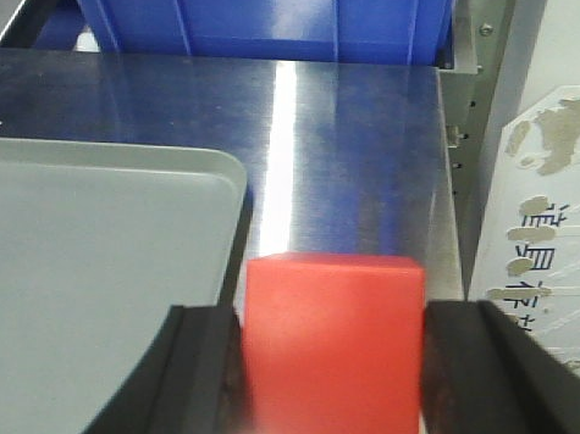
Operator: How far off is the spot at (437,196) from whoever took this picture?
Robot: 41.3 centimetres
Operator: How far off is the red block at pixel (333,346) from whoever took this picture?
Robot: 10.9 centimetres
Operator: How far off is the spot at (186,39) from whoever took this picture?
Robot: 54.6 centimetres
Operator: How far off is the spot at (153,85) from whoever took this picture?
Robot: 52.4 centimetres
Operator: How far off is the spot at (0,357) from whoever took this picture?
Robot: 33.4 centimetres
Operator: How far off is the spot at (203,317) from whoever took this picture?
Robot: 10.9 centimetres
